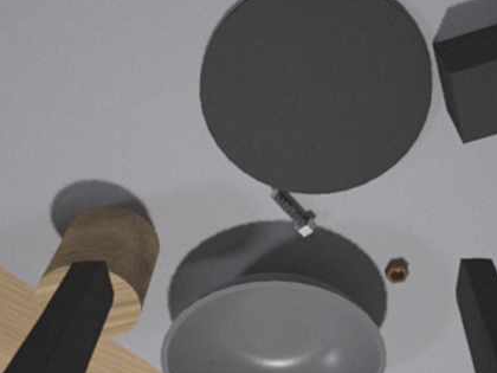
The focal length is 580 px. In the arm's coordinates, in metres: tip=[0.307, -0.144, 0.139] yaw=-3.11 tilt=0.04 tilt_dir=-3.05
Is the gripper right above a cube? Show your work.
Cube: at (489, 81)
Going straight down, the gripper lands at: (288, 101)
Error right in the picture: about 0.068 m
Error up in the picture: about 0.017 m
Picture right, in the arm's axes = (cos(yaw), sin(yaw)) = (cos(-3.11), sin(-3.11)) = (-1.000, -0.032)
Picture up, in the arm's axes = (-sin(yaw), cos(yaw)) = (0.032, -1.000)
Move = error right * picture right + error up * picture up = 0.068 * (-1.000, -0.032) + 0.017 * (0.032, -1.000) = (-0.067, -0.019) m
Target = tip + move = (0.307, -0.144) + (-0.067, -0.019) = (0.240, -0.163) m
Length of the move = sqrt((-0.067)^2 + (-0.019)^2) = 0.070 m
Lined up (within 0.02 m)? 0.070 >= 0.02, so no
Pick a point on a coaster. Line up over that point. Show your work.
Coaster: at (315, 85)
Going straight down, the gripper lands at: (288, 101)
Error right in the picture: about 0.010 m
Error up in the picture: about 0.007 m
Picture right, in the arm's axes = (cos(yaw), sin(yaw)) = (cos(-3.11), sin(-3.11)) = (-1.000, -0.032)
Picture up, in the arm's axes = (-sin(yaw), cos(yaw)) = (0.032, -1.000)
Move = error right * picture right + error up * picture up = 0.010 * (-1.000, -0.032) + 0.007 * (0.032, -1.000) = (-0.010, -0.007) m
Target = tip + move = (0.307, -0.144) + (-0.010, -0.007) = (0.297, -0.151) m
Length of the move = sqrt((-0.010)^2 + (-0.007)^2) = 0.012 m
Lined up to begin with (within 0.02 m)? 0.012 < 0.02, so yes
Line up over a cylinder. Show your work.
Cylinder: at (122, 255)
Going straight down, the gripper lands at: (288, 101)
Error right in the picture: about -0.067 m
Error up in the picture: about -0.054 m
Picture right, in the arm's axes = (cos(yaw), sin(yaw)) = (cos(-3.11), sin(-3.11)) = (-1.000, -0.032)
Picture up, in the arm's axes = (-sin(yaw), cos(yaw)) = (0.032, -1.000)
Move = error right * picture right + error up * picture up = -0.067 * (-1.000, -0.032) + (-0.054) * (0.032, -1.000) = (0.065, 0.056) m
Target = tip + move = (0.307, -0.144) + (0.065, 0.056) = (0.372, -0.088) m
Length of the move = sqrt(0.065^2 + 0.056^2) = 0.086 m
Lined up to begin with (within 0.02 m)? 0.086 >= 0.02, so no
